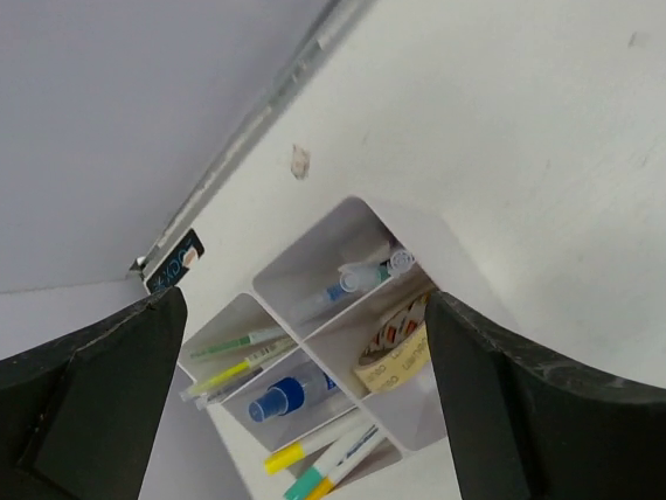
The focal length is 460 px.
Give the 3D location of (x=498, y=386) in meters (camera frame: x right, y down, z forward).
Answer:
(0.032, 0.026, 0.090)

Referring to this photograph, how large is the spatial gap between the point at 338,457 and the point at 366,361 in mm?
98

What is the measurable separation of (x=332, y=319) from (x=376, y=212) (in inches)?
2.96

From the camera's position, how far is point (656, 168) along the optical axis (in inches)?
11.45

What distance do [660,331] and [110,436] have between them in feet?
1.06

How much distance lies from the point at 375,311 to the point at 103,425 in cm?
22.6

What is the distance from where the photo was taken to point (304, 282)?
30.7 centimetres

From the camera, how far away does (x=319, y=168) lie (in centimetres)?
42.2

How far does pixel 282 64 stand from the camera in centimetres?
45.9

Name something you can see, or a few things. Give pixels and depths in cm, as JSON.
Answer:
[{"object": "white tray", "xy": [445, 258], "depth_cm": 29.8}]

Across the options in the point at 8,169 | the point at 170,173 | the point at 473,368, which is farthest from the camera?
the point at 170,173

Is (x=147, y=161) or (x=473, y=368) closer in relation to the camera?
(x=473, y=368)

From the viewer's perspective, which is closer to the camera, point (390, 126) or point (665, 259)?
point (665, 259)

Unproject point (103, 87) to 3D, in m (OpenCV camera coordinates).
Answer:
(-0.183, -0.130, 0.357)

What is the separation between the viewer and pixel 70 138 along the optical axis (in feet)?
1.24

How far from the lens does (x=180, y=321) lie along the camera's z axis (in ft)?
0.49

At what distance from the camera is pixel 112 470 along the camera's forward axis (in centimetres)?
10.0

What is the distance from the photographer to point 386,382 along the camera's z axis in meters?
0.28
